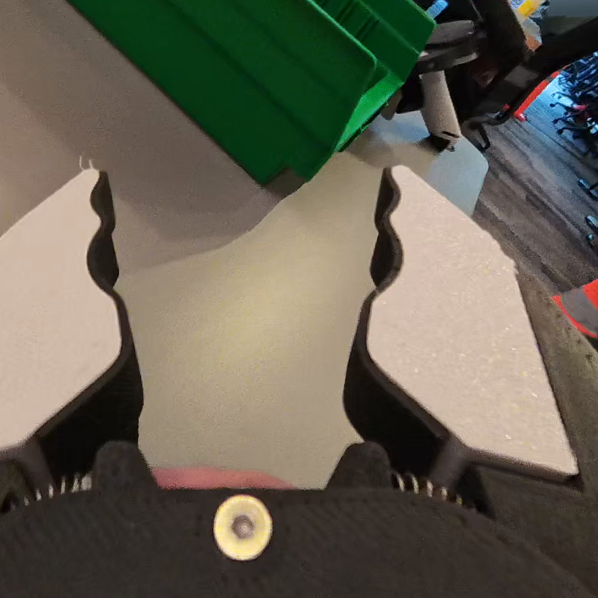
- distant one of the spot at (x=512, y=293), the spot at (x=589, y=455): The spot at (x=512, y=293)
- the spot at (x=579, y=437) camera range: 7 cm
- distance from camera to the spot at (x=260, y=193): 27 cm
